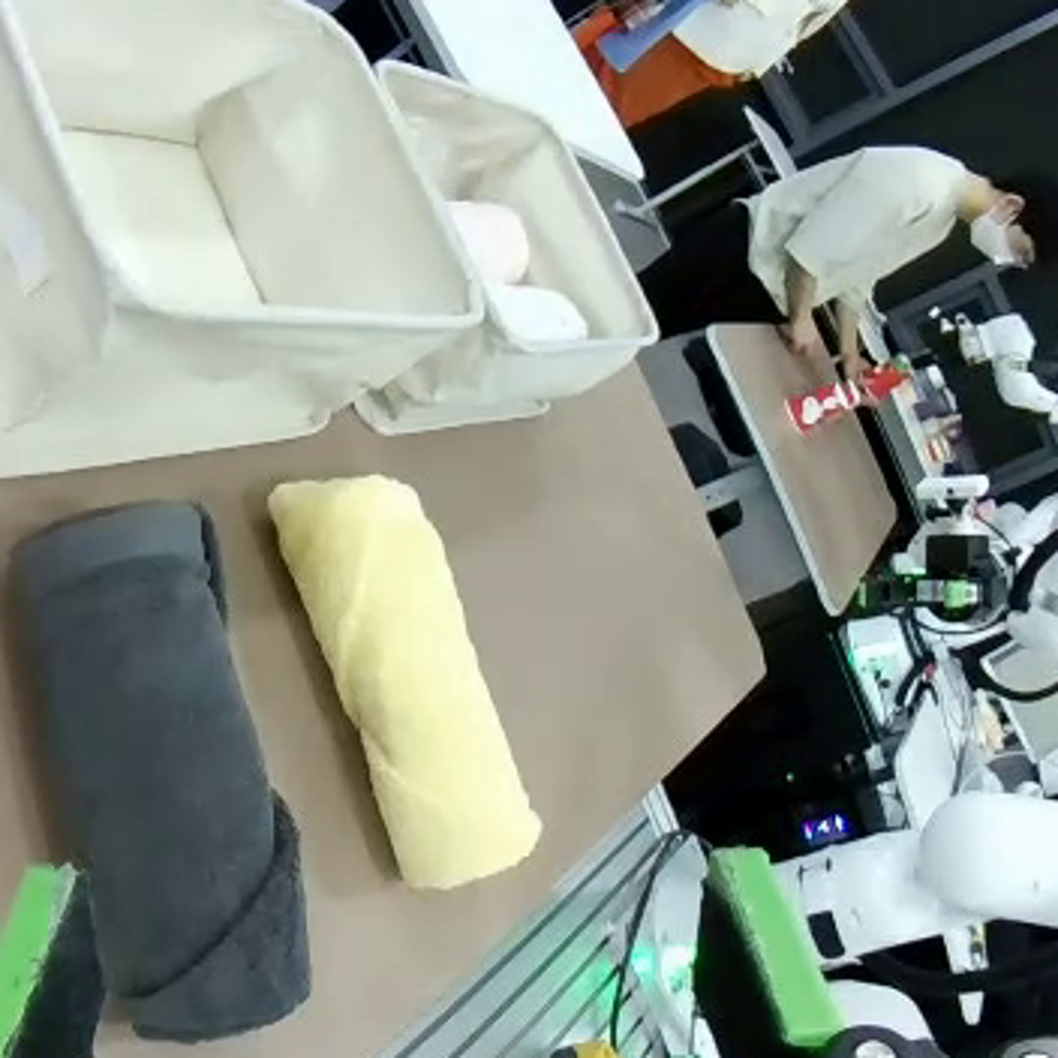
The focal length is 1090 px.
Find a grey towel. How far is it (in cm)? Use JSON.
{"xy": [157, 764], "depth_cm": 38.9}
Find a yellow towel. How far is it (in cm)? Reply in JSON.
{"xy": [398, 674], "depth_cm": 53.9}
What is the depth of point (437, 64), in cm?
112.2
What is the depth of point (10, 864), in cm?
39.5
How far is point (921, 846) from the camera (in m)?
0.87
